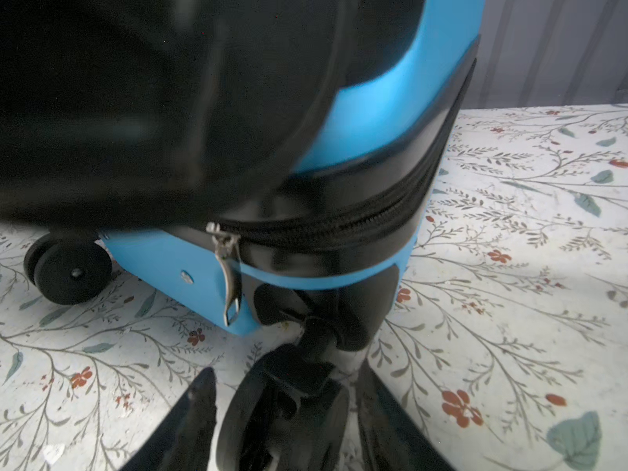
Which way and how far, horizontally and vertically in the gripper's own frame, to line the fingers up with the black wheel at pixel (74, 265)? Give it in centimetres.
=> 19.6 left / 5.1 down
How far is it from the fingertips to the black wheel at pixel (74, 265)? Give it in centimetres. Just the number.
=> 25.0
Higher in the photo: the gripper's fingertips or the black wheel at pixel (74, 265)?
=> the black wheel at pixel (74, 265)
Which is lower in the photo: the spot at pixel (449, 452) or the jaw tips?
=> the spot at pixel (449, 452)
